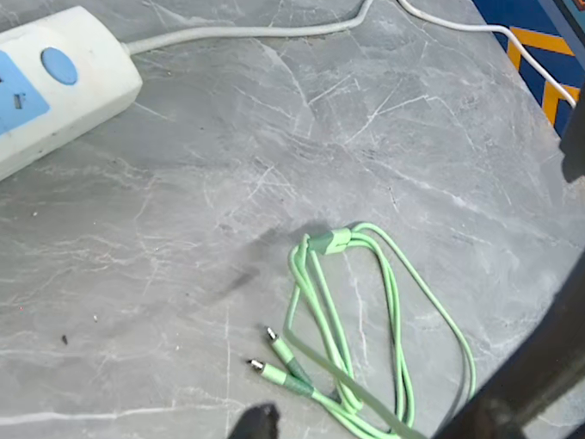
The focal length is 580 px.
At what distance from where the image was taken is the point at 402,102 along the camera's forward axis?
49.5cm

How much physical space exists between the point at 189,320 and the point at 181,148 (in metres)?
0.092

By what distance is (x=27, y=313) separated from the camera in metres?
0.275

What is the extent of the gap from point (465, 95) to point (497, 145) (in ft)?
0.191

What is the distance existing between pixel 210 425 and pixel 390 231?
0.598ft

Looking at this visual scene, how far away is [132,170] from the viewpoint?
32.5 cm

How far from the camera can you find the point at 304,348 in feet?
1.142

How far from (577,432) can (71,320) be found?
9.16 inches

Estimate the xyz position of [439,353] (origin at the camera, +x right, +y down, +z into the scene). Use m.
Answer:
(0.103, 0.083, 0.409)

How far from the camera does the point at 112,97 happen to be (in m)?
0.301

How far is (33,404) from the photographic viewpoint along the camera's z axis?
266mm

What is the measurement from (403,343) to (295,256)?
0.093 metres

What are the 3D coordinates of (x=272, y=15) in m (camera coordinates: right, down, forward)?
(-0.015, -0.149, 0.438)

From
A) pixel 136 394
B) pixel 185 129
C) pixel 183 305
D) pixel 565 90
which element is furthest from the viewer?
pixel 565 90

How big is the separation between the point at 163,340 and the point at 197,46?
0.583ft

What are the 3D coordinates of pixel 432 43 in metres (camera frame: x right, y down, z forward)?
(0.146, -0.172, 0.572)

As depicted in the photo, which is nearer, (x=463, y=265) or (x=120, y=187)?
(x=120, y=187)

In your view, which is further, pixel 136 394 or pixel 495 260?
pixel 495 260

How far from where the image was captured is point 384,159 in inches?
17.73

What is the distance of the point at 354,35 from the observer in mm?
491

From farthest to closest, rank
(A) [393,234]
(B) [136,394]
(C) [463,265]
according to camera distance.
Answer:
(C) [463,265]
(A) [393,234]
(B) [136,394]

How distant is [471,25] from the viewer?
630 mm
